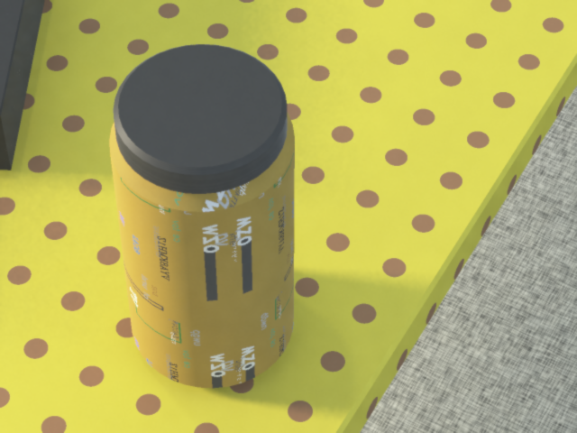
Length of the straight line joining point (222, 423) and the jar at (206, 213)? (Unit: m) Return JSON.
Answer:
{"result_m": 0.127}
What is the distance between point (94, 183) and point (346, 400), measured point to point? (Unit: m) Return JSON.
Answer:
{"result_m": 0.165}
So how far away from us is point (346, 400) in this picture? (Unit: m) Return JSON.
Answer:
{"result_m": 0.751}
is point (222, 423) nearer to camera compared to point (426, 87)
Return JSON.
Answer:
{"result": true}
